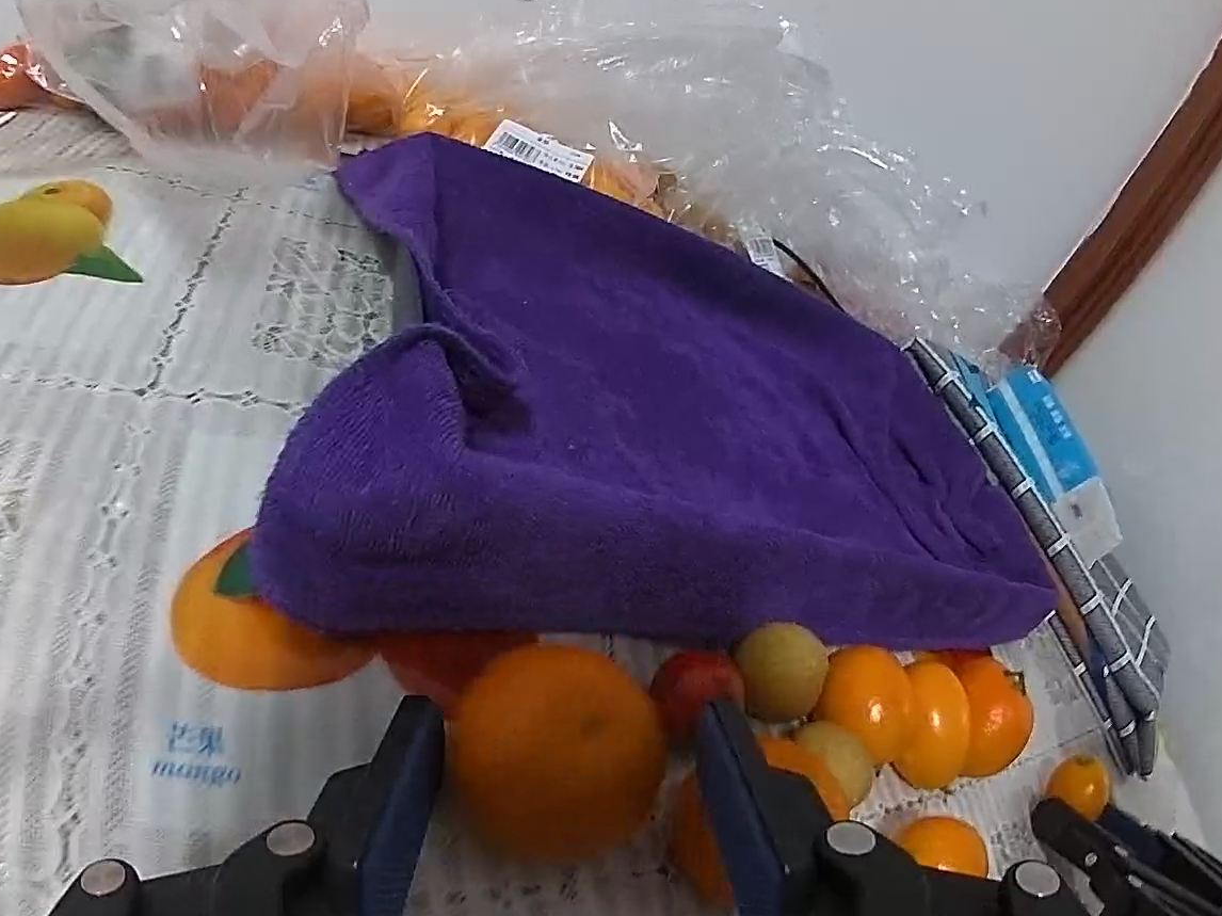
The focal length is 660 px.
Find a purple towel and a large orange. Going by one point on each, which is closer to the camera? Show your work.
Purple towel: pixel (645, 448), depth: about 21.6 cm
Large orange: pixel (560, 752), depth: about 10.3 cm
Comparison: 10.3 < 21.6
Closer to the camera: large orange
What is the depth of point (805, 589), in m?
0.17
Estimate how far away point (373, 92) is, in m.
0.29
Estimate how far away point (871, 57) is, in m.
0.37
